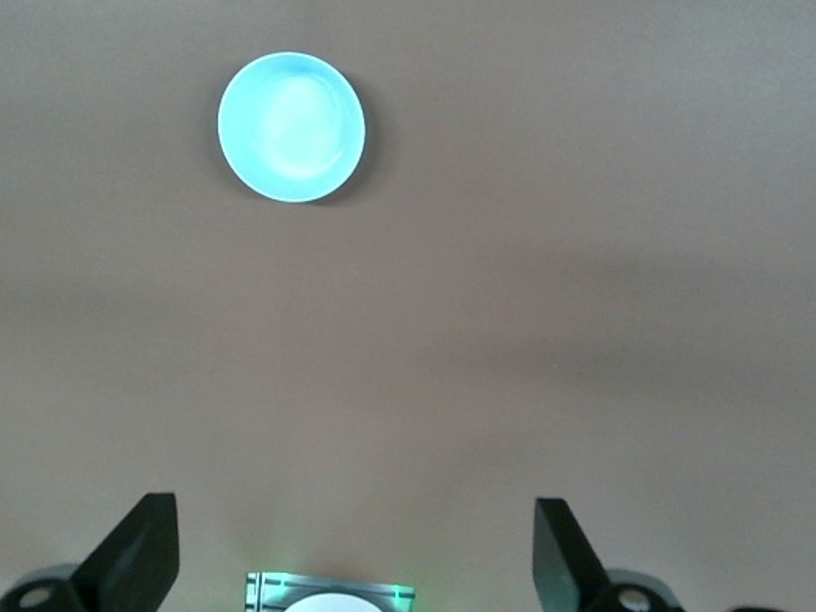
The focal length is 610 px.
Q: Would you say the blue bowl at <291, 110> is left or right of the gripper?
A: left
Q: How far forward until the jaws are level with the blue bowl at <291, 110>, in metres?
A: 0.390 metres
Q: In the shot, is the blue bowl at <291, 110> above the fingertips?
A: yes
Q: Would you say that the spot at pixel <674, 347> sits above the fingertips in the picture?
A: yes
